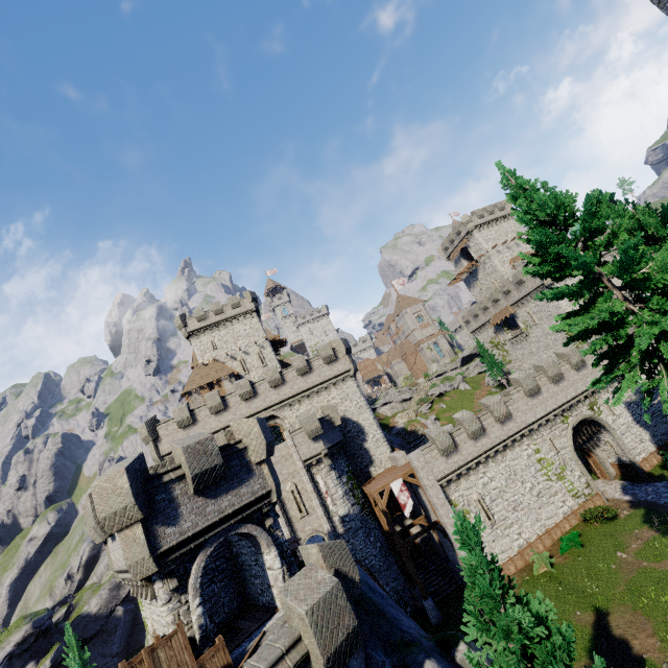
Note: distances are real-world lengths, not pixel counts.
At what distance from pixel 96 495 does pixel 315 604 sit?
27.1 feet

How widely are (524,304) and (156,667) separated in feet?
178

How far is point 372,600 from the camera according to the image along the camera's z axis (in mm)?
13609

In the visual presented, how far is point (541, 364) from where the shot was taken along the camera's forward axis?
3116cm

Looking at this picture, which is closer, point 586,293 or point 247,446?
point 586,293

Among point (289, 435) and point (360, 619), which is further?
point (289, 435)

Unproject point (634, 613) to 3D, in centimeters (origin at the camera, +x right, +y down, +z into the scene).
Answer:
(1596, 1485, 1777)

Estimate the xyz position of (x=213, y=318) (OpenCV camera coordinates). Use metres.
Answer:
(-17.21, -2.16, 47.69)

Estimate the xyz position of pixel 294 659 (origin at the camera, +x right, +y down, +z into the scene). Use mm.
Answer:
(-1013, 8411, 8641)

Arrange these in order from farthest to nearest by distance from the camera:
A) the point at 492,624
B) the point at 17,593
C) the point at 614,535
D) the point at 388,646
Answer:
the point at 17,593 > the point at 614,535 > the point at 388,646 > the point at 492,624

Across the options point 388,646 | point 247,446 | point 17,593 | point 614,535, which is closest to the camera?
point 388,646

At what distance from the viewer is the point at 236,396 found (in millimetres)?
32750

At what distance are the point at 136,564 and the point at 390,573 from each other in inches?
894

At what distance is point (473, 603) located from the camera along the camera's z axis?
25.4 feet

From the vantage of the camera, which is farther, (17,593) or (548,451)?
(17,593)

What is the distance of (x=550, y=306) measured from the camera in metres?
46.2

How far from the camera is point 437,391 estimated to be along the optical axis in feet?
208

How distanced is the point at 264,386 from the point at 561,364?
94.1ft

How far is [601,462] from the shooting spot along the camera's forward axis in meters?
31.9

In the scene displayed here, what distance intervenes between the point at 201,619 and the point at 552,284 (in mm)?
50523

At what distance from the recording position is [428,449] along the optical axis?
27.4m

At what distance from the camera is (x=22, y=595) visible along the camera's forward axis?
2753 inches

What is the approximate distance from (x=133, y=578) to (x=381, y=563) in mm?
21558
